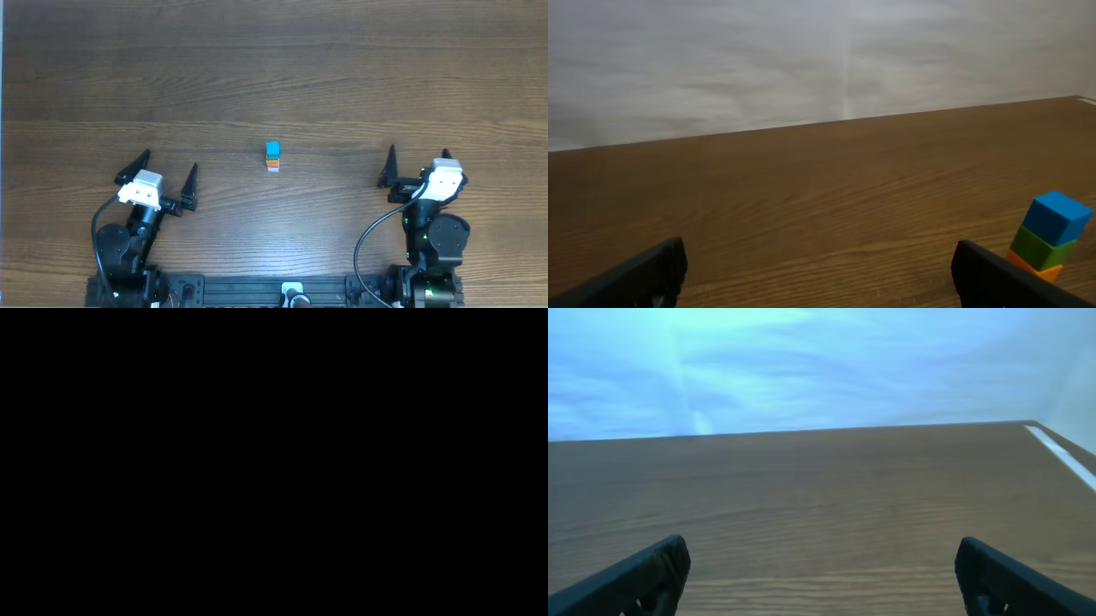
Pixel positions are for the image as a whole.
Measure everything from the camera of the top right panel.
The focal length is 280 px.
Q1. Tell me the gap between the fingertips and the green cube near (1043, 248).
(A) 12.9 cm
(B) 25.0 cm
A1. B

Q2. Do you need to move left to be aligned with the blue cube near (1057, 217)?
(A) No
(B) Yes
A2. A

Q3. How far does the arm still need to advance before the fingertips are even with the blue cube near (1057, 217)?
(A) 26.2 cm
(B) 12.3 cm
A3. B

